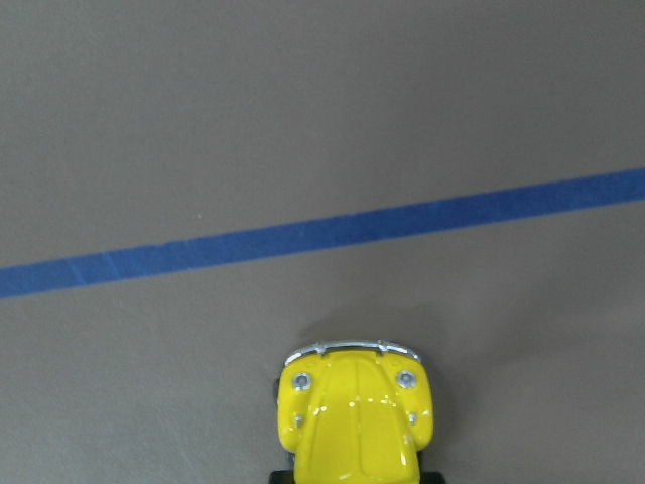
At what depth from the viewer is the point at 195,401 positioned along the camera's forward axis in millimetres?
163

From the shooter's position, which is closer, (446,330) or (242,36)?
(242,36)

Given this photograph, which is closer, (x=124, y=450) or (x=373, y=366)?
(x=373, y=366)

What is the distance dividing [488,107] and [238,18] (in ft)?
0.259

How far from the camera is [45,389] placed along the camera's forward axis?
0.529 feet

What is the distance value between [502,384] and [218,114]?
13.1cm

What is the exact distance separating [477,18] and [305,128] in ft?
0.195

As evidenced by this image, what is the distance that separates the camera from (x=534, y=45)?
139mm

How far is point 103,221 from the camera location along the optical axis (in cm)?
14.9

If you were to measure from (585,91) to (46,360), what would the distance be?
0.638ft

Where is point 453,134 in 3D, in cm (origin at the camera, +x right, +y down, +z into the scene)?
(4.0, -3.4, 14.4)

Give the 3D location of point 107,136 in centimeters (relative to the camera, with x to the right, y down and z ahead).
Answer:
(-6.6, -3.3, 14.3)

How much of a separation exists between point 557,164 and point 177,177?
11.9 centimetres

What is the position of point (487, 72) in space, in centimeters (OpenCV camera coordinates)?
(4.9, -5.2, 14.0)

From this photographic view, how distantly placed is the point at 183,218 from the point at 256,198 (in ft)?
0.079

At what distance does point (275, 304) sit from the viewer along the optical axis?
6.12 inches

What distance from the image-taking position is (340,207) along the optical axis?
0.148 meters

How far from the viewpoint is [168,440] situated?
16.6cm

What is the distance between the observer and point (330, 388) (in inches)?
5.26

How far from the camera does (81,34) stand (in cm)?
13.7

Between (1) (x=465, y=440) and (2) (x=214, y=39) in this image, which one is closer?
(2) (x=214, y=39)
